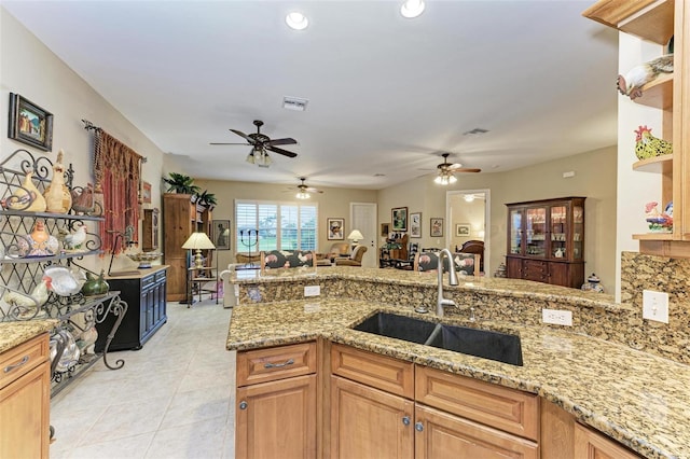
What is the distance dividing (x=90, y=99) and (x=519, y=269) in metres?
6.96

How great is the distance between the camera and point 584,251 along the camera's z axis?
16.9 feet

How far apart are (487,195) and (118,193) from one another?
697cm

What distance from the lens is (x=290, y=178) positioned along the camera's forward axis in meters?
7.88

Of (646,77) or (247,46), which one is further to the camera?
(247,46)

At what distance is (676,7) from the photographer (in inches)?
38.0

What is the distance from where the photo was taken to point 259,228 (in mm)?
8656

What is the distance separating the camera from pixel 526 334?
4.82 feet

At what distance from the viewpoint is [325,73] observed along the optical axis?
8.78 ft

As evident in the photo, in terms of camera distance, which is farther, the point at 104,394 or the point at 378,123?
the point at 378,123

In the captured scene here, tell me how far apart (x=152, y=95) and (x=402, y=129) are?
118 inches

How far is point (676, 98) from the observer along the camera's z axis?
0.97 m

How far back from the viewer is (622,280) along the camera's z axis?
1.33 metres

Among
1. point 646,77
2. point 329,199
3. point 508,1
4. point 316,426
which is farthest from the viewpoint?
point 329,199

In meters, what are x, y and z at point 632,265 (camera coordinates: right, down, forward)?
(1.25, 0.16, 1.29)

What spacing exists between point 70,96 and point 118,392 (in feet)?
8.61

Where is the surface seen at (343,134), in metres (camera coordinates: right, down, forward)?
(-0.02, -1.40, 4.35)

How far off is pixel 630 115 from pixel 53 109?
3.86 meters

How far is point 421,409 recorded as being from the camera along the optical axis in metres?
1.23

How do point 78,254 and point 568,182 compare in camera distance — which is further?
point 568,182

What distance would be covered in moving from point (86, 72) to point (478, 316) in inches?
149

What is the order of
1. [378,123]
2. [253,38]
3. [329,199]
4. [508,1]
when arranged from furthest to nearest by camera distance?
[329,199]
[378,123]
[253,38]
[508,1]

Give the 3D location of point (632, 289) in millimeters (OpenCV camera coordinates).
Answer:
(1239, 258, 1281)
